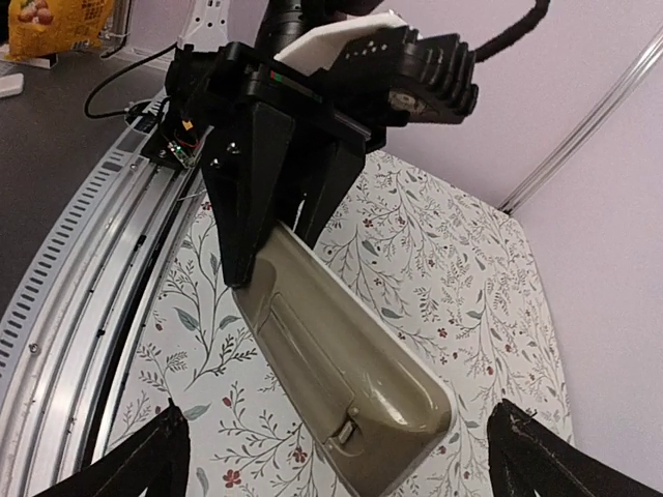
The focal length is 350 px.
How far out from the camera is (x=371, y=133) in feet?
0.602

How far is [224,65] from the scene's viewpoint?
0.137 meters

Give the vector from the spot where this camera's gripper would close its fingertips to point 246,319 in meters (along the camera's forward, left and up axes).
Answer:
(0.058, 0.040, 0.020)

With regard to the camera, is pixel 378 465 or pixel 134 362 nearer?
pixel 378 465

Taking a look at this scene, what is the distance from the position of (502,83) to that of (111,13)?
2.692 ft

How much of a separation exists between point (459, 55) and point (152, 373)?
1.150 ft

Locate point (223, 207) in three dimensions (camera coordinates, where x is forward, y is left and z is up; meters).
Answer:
(0.168, 0.054, 0.019)

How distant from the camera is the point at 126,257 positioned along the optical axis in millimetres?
356

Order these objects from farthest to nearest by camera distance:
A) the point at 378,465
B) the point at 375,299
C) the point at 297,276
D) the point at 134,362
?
1. the point at 375,299
2. the point at 134,362
3. the point at 297,276
4. the point at 378,465

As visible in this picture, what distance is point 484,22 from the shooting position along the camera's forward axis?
0.540 metres

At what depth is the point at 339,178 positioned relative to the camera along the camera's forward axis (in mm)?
168

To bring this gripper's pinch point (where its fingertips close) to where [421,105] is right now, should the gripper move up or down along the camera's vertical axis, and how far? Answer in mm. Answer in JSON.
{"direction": "up", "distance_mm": 100}

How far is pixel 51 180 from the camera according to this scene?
355 millimetres

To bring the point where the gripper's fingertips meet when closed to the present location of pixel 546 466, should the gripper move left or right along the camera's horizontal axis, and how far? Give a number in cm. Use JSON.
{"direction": "right", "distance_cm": 4.7}

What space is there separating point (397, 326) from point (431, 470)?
19.8 cm

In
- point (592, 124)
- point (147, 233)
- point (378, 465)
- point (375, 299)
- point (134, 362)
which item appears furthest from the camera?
point (592, 124)

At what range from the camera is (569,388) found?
54.5cm

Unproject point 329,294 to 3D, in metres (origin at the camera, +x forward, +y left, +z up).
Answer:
(0.119, 0.001, -0.016)

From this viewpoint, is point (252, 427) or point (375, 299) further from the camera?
point (375, 299)

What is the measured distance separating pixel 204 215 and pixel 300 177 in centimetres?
29.7

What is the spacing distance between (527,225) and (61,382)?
3.132 ft

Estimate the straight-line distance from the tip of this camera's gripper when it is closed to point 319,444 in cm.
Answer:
1.3

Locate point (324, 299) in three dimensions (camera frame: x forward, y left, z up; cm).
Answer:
(11.8, 0.3, -1.8)

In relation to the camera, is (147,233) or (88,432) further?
(147,233)

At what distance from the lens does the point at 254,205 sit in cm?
14.4

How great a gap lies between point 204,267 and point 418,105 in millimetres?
344

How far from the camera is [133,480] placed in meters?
0.061
